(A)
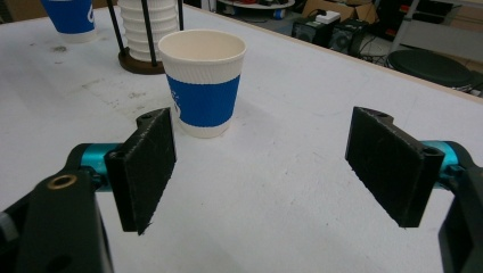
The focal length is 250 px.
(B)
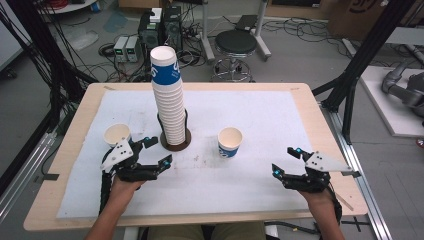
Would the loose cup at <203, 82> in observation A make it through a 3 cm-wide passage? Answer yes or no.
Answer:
No
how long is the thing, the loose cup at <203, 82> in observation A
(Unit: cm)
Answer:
11.0 cm
